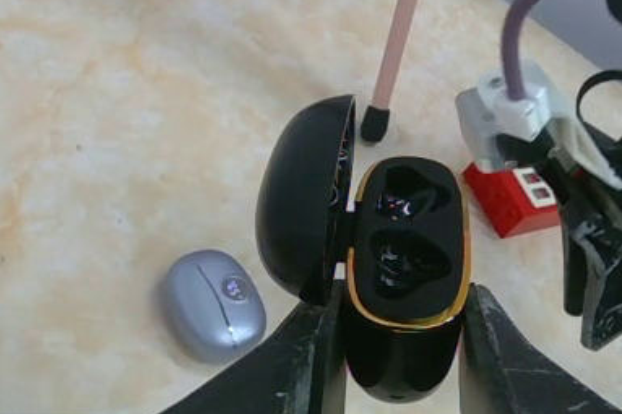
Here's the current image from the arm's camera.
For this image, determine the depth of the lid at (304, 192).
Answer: approximately 12.4 cm
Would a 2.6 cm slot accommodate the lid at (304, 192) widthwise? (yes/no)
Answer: yes
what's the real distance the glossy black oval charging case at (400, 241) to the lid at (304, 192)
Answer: approximately 2.0 cm
